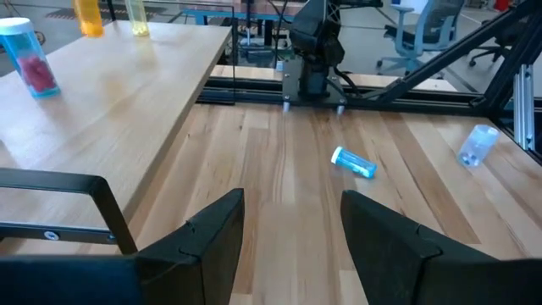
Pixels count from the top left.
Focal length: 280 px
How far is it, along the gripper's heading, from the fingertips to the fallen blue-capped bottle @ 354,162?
27.5 centimeters.
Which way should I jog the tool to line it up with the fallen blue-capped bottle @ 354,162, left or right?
Right.
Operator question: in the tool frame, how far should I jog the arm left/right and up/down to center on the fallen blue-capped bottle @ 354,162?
Right 10.7 centimeters, down 9.1 centimeters.
